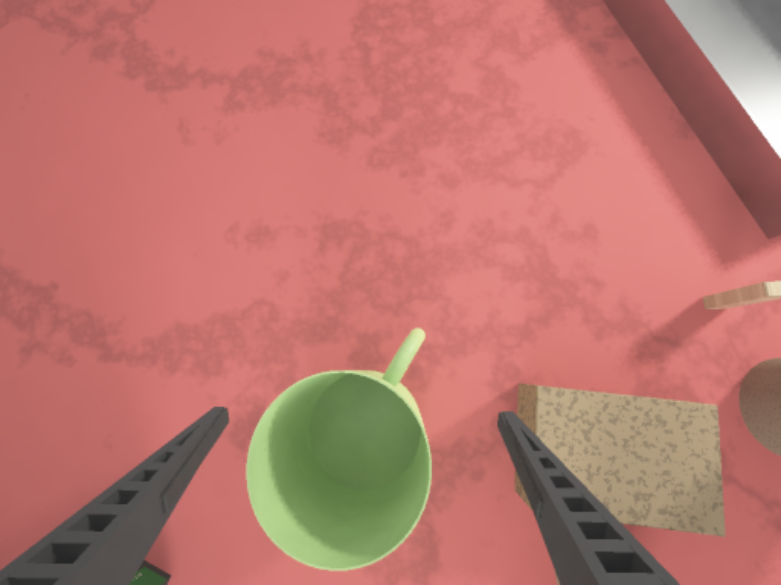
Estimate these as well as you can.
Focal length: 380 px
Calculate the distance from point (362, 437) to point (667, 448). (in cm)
About 21.6 centimeters
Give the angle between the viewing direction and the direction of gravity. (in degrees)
About 12 deg
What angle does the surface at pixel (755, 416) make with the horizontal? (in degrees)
About 88 deg
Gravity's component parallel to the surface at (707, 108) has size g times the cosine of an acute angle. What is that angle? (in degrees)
About 0 deg
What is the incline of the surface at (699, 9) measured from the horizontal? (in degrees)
About 0 deg
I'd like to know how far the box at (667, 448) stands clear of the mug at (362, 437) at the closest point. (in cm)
About 7.5 centimeters
